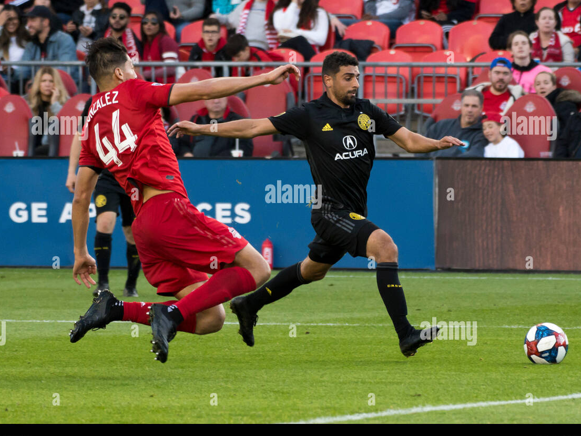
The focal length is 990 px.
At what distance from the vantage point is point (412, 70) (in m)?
13.9

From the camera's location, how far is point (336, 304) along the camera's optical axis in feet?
32.7

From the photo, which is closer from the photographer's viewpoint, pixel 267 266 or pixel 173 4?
pixel 267 266

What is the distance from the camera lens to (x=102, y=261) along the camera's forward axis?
10.3m

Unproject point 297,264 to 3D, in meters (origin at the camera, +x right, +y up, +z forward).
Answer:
(0.05, -0.36, 7.61)

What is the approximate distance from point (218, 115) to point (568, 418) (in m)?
8.67

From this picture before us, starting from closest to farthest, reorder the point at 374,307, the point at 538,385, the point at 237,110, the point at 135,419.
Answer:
the point at 135,419, the point at 538,385, the point at 374,307, the point at 237,110

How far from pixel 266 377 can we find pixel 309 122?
2053 millimetres

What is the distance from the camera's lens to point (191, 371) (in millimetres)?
6387

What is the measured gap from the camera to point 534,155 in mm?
12750

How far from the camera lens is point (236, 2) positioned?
16.5 metres

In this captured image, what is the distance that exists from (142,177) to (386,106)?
8440 mm

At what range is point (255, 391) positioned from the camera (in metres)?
5.64

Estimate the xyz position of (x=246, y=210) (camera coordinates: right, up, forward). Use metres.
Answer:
(-0.57, 0.09, 12.69)

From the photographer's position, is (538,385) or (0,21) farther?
(0,21)

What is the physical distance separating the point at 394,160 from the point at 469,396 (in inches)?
289

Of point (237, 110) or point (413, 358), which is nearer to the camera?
point (413, 358)

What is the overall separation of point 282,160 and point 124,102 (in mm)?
6767

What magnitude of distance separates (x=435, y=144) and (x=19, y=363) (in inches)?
129

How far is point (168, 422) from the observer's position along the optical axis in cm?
485

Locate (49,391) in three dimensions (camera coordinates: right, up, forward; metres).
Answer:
(-1.40, -1.01, 5.74)

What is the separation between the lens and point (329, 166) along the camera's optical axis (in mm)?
7211

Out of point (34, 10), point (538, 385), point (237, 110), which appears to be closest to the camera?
point (538, 385)
